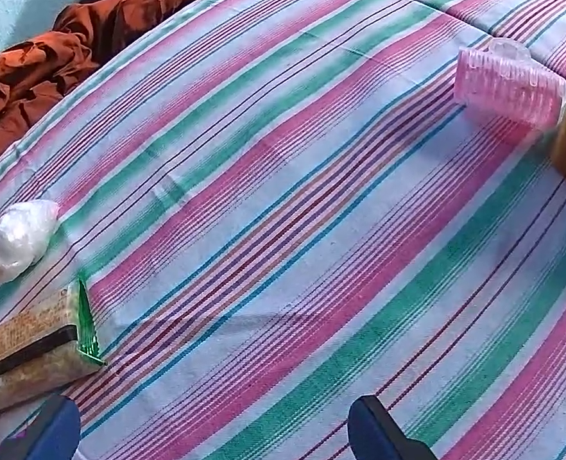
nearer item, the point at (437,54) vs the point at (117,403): point at (117,403)
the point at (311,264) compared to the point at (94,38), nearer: point at (311,264)
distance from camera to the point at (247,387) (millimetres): 158
